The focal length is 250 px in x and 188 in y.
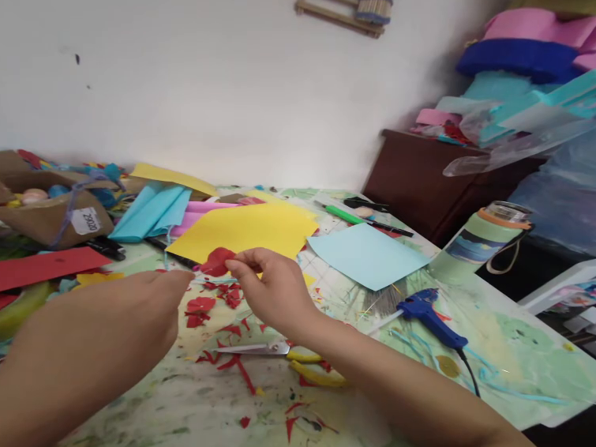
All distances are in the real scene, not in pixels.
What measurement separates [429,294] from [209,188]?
2.181 ft

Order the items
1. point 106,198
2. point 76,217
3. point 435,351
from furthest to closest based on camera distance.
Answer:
point 106,198 → point 76,217 → point 435,351

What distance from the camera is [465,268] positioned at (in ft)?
1.678

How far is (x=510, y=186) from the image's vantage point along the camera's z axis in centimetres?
59.6

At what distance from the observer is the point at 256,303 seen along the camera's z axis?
0.728 feet

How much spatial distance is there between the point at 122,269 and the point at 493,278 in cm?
80.6

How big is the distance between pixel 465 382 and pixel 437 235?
48.4 cm

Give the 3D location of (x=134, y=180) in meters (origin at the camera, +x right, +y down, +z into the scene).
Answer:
(-0.419, -0.145, 0.657)

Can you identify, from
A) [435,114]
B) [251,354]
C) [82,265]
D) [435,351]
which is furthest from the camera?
[435,114]

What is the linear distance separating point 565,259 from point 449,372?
452 mm

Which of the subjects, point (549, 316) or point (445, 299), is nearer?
point (445, 299)

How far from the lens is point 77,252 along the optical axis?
0.407m

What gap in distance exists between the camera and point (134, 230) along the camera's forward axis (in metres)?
0.493

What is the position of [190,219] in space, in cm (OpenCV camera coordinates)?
(-22.5, -1.0, 52.6)

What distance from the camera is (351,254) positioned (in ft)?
1.754

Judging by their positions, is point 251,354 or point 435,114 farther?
point 435,114

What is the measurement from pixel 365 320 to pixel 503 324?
0.832ft

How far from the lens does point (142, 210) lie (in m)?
0.554

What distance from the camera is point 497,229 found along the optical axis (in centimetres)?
41.0

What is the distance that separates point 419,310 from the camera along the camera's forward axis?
1.232 ft

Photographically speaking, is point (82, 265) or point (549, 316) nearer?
point (82, 265)

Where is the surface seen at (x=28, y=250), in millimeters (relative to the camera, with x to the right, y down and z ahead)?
(-464, 62, 428)

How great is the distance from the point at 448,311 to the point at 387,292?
11.3cm
